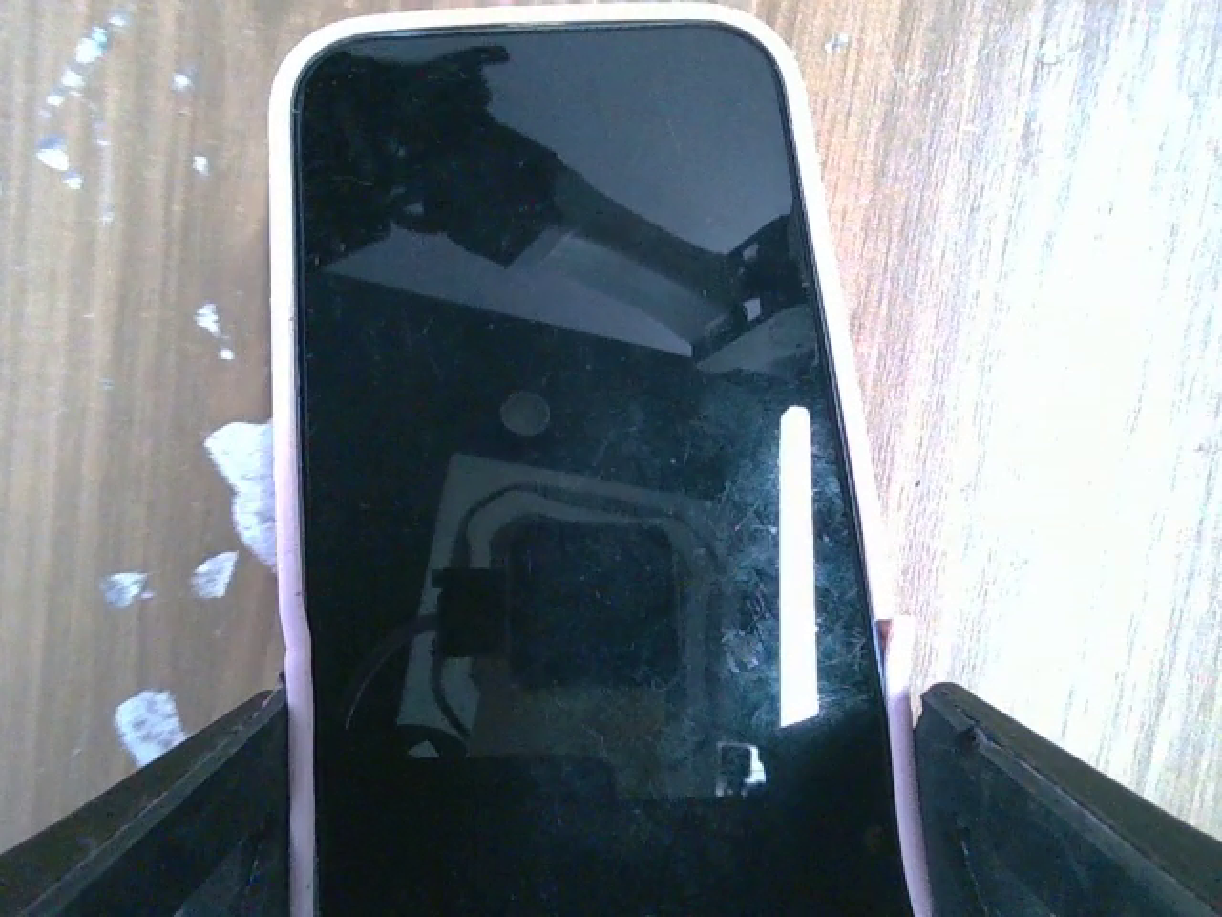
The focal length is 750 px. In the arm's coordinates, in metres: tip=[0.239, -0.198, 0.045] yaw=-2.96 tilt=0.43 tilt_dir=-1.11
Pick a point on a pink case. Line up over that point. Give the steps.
Pink case: pixel (285, 440)
Spot straight below the gripper: (614, 735)
Error right in the picture ≈ -0.042 m
Error up in the picture ≈ 0.038 m
Picture right, in the arm's axes = (cos(yaw), sin(yaw)) = (cos(-2.96), sin(-2.96)) = (-0.984, -0.181)
Picture up, in the arm's axes = (-sin(yaw), cos(yaw)) = (0.181, -0.984)
Move = error right * picture right + error up * picture up = -0.042 * (-0.984, -0.181) + 0.038 * (0.181, -0.984) = (0.048, -0.030) m
Goal = tip + move = (0.239, -0.198) + (0.048, -0.030) = (0.287, -0.228) m
Length of the move = sqrt(0.048^2 + (-0.030)^2) = 0.057 m
Lined up before the move (within 0.02 m)? 0.057 >= 0.02, so no
